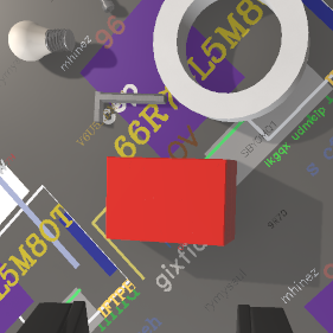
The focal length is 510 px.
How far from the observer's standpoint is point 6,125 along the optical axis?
0.451 m

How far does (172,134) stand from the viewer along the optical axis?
404mm

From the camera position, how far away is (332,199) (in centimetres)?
36.4

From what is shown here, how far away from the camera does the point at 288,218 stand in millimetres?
374

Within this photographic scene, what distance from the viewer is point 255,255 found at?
382mm

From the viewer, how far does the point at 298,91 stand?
37.4 centimetres

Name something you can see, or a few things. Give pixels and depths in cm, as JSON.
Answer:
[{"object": "box", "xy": [171, 199], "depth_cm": 36.2}, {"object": "hex key", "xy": [125, 98], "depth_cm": 40.9}, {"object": "bulb", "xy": [38, 40], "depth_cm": 41.3}]

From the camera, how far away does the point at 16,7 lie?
0.448 m
